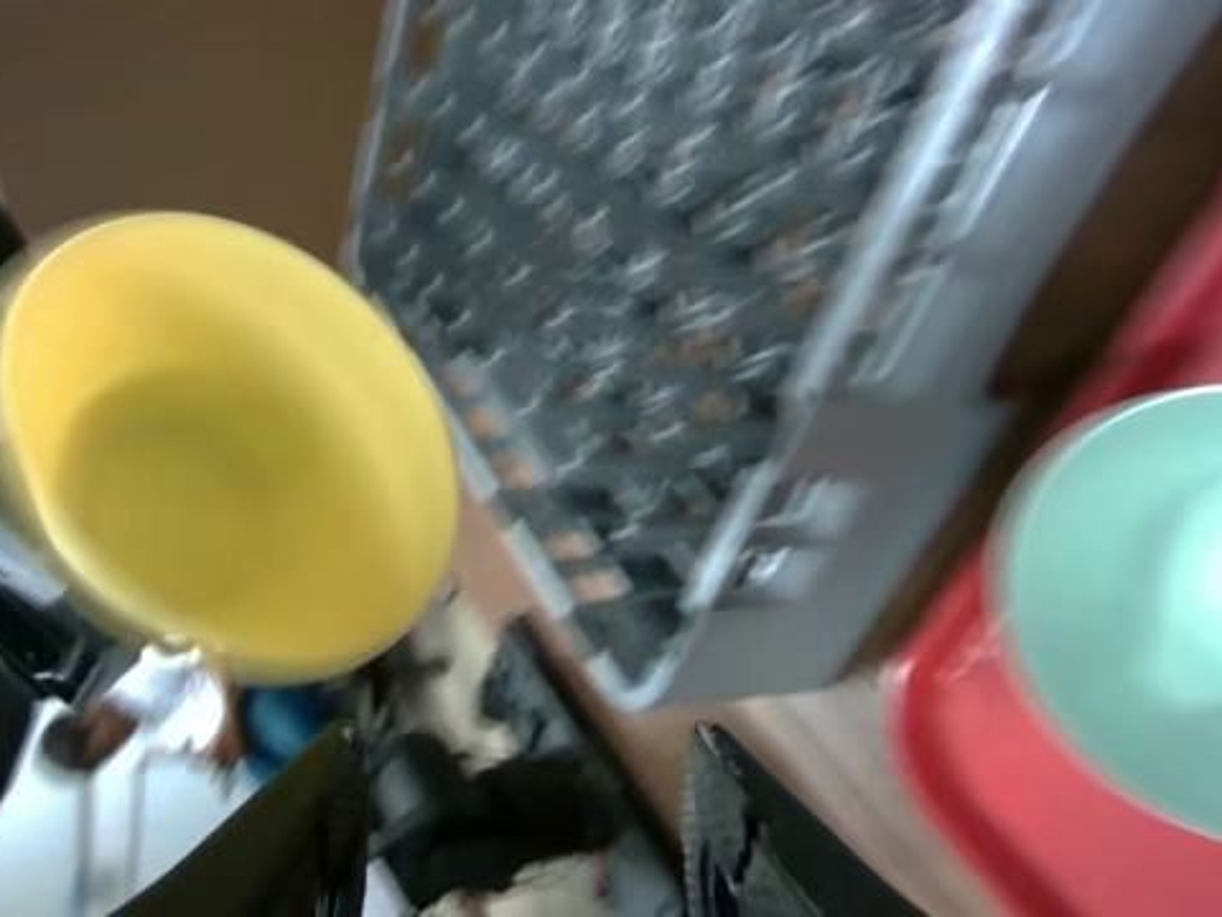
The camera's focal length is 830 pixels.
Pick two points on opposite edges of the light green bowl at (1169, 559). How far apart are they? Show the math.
Actual span ≈ 11.6 cm
Opposite edges: (1169, 393), (1169, 818)
Span in pixels = 818 - 393 = 425 px
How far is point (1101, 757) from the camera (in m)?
0.24
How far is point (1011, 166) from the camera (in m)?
0.24
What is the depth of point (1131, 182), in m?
0.27
